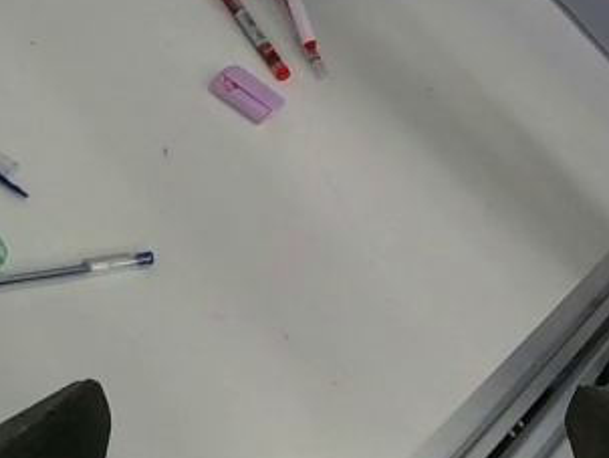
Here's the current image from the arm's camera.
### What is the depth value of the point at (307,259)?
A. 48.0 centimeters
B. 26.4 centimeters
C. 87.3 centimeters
A.

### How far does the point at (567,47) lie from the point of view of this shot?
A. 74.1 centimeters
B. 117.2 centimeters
A.

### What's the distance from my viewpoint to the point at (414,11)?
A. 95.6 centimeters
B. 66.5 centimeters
B.

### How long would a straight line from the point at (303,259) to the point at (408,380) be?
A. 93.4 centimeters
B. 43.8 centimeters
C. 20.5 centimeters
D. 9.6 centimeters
D.

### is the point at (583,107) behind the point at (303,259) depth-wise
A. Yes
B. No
A.

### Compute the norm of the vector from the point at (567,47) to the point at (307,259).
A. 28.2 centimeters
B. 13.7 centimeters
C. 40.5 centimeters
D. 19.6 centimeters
C.

